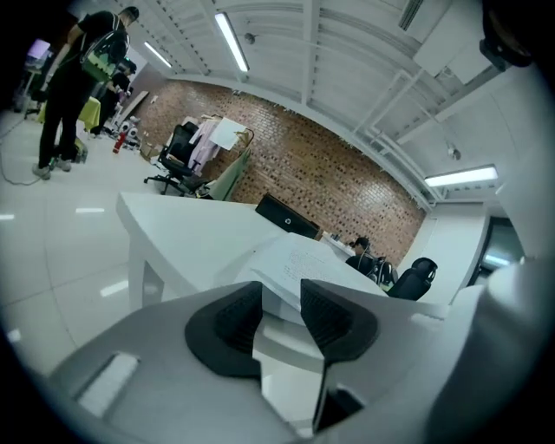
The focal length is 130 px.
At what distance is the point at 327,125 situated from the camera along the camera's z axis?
79.09 inches

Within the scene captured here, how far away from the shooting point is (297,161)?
7.038 ft

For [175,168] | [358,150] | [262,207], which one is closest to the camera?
[262,207]

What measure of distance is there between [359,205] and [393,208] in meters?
0.75

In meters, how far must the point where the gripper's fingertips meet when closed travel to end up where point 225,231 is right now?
0.14

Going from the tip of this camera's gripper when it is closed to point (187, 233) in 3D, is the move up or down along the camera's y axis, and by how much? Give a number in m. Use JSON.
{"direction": "up", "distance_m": 0.034}

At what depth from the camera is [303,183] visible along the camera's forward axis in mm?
2162

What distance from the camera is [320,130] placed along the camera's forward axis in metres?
2.05

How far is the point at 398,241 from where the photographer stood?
2.03m

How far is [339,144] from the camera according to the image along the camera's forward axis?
6.690 feet

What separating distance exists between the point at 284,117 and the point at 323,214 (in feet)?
6.40

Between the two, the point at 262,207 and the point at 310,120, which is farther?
the point at 310,120

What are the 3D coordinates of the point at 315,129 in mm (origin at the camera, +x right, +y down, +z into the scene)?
(653, -1614, 2062)

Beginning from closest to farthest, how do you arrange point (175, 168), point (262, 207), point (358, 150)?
1. point (262, 207)
2. point (175, 168)
3. point (358, 150)

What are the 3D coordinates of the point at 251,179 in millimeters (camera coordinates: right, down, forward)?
(-505, -704, 2255)

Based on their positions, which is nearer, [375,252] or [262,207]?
[262,207]

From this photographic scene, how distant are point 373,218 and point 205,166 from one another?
10.989 ft

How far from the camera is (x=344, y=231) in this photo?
214.0cm

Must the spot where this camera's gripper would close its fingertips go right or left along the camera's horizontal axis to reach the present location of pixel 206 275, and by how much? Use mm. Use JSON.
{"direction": "left", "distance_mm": 78}

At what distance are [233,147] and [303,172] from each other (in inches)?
54.42

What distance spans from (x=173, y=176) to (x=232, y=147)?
1181 mm

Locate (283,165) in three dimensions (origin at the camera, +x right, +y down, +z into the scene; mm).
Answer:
(68, -925, 2175)

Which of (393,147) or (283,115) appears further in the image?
(283,115)

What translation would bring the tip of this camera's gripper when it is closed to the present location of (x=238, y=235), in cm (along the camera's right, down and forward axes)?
(-7.9, -2.3, 11.3)

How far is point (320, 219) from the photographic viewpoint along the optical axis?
7.131 feet

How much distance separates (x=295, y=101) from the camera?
2.02 meters

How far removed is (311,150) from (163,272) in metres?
2.46
